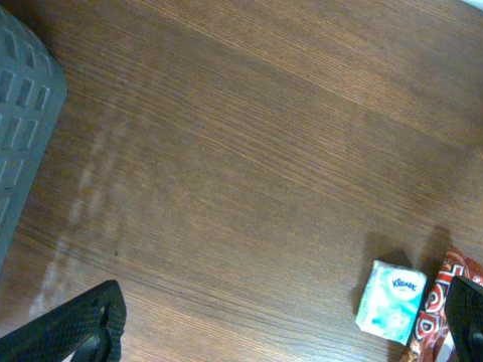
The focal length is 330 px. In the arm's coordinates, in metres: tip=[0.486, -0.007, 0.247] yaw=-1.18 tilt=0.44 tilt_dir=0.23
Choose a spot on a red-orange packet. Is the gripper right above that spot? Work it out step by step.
Red-orange packet: pixel (431, 340)
Going straight down, the gripper lands at: (268, 208)
Offset right in the image ≈ 0.170 m
Offset up in the image ≈ -0.135 m
Image right, in the arm's axes = (cos(yaw), sin(yaw)) = (cos(-1.18), sin(-1.18)) = (0.381, -0.925)
Image up, in the arm's axes = (-sin(yaw), cos(yaw)) = (0.925, 0.381)
Move = offset right × image right + offset up × image up = 0.170 × (0.381, -0.925) + (-0.135) × (0.925, 0.381) = (-0.060, -0.209) m
Target = tip + move = (0.486, -0.007) + (-0.060, -0.209) = (0.426, -0.216) m
Length of the move = √((-0.060)² + (-0.209)²) = 0.217 m
Lined up (within 0.02 m)? 0.217 ≥ 0.02, so no
